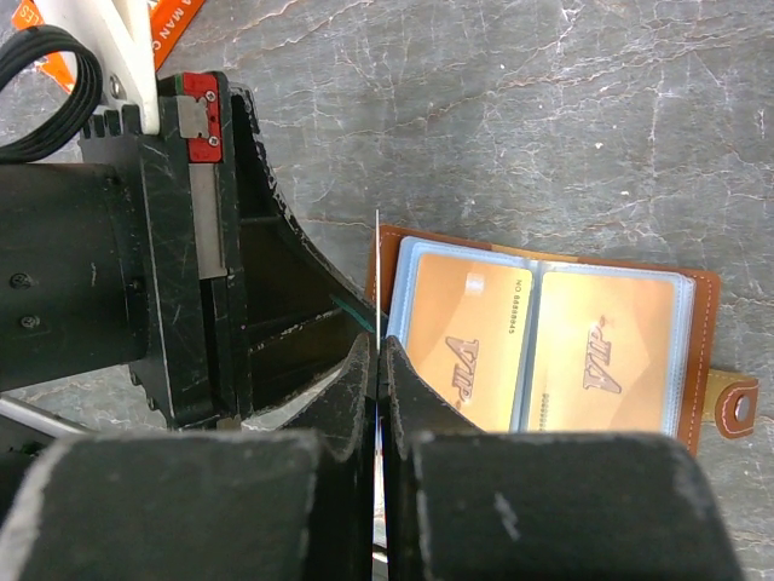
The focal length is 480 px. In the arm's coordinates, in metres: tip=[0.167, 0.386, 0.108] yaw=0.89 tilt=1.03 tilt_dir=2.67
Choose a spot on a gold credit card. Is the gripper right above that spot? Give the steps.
Gold credit card: at (468, 311)
Where the gripper would land: (423, 346)
Gap right in the picture ≈ 0.019 m
Gap up in the picture ≈ 0.015 m
Picture right, in the arm's axes = (cos(yaw), sin(yaw)) = (cos(0.89), sin(0.89)) = (0.629, 0.777)
Picture up, in the arm's axes = (-sin(yaw), cos(yaw)) = (-0.777, 0.629)
Move = gap right × picture right + gap up × picture up = 0.019 × (0.629, 0.777) + 0.015 × (-0.777, 0.629) = (0.000, 0.024) m
Goal = tip + move = (0.167, 0.386) + (0.000, 0.024) = (0.167, 0.410) m
Distance to move = √(0.000² + 0.024²) = 0.024 m
Lined up (within 0.02 m)? 0.024 ≥ 0.02, so no
